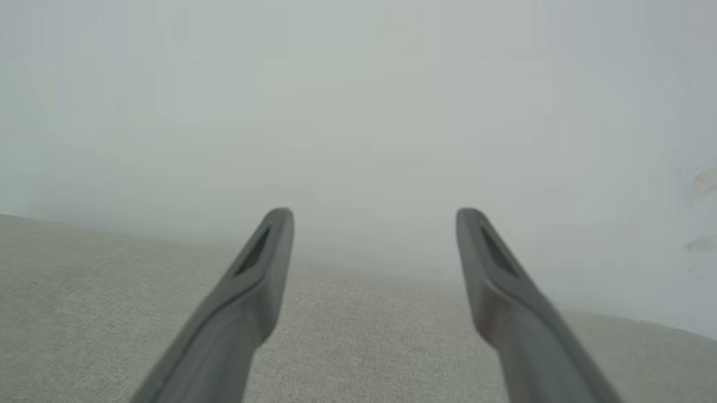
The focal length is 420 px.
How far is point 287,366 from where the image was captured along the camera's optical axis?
32.5 centimetres

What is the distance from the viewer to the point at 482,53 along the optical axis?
0.514 meters

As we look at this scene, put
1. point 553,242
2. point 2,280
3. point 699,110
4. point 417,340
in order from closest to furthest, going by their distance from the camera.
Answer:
point 417,340
point 2,280
point 699,110
point 553,242

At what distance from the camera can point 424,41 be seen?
528 millimetres

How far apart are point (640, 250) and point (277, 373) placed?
511mm

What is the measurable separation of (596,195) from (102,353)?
580mm

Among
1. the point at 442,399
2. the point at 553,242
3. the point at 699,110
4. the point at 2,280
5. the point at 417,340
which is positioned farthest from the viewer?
the point at 553,242

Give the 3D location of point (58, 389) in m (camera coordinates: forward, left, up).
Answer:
(0.295, 0.217, -0.136)

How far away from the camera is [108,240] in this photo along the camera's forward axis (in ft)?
1.747

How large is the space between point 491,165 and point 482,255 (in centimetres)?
50.4

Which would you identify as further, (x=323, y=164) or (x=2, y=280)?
(x=323, y=164)

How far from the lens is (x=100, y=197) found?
2.531 feet

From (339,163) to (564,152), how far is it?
313mm

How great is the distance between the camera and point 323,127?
1.985 feet

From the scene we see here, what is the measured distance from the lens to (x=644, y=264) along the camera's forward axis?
1.823 feet

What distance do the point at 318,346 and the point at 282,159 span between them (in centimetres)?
35.9

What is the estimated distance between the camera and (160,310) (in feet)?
1.259

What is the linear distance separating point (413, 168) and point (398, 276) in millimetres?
183

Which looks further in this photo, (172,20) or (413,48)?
(172,20)

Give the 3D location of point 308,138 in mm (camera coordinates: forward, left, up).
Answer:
(617, 75, 96)

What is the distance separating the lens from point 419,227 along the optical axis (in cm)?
62.3

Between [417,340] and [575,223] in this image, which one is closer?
[417,340]

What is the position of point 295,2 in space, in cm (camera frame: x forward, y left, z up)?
(55.2, 8.6, 27.1)
